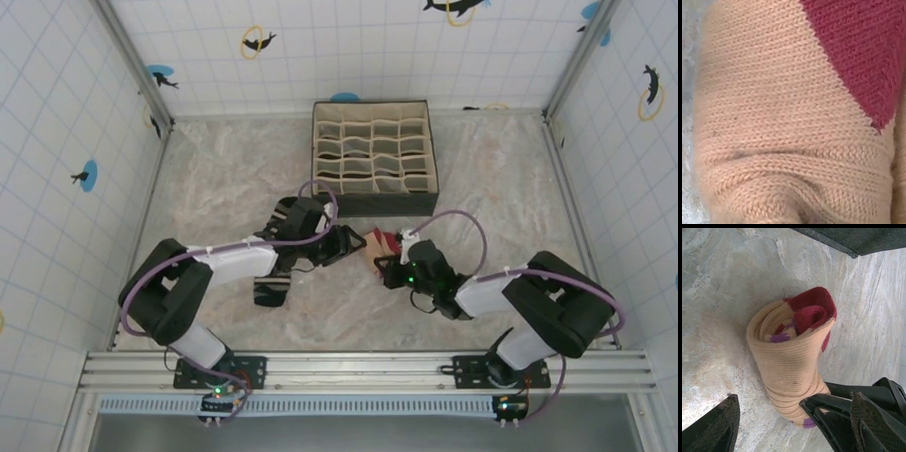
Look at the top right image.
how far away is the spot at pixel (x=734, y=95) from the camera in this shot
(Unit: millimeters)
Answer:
97
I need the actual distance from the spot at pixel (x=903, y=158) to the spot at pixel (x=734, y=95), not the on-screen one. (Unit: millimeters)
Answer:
45
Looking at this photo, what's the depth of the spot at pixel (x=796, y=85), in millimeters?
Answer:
94
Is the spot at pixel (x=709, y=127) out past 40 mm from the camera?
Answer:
Yes.
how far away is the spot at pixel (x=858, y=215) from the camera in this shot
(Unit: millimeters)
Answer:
90
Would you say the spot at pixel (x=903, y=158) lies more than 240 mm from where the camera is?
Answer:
No.
